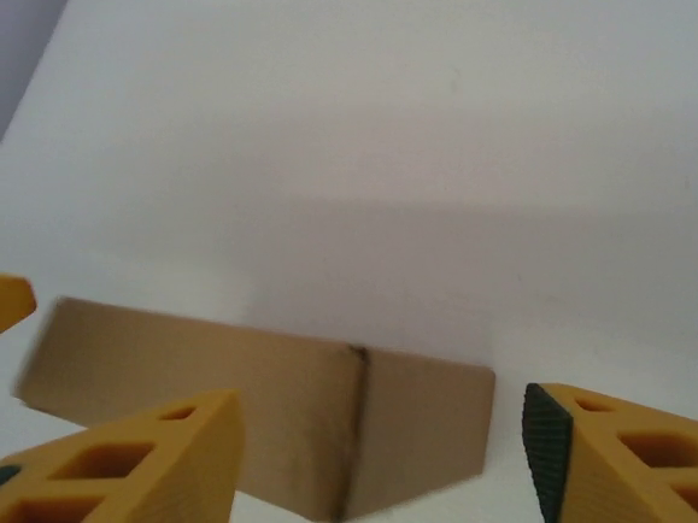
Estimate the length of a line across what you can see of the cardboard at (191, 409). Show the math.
True span: about 18.3 cm
Endpoints: (18, 381), (483, 456)
Span in pixels = sqrt((483 - 18)^2 + (456 - 381)^2) = 471 px
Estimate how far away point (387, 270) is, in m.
0.233
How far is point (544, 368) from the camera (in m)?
0.184
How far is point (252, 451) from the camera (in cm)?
12.4
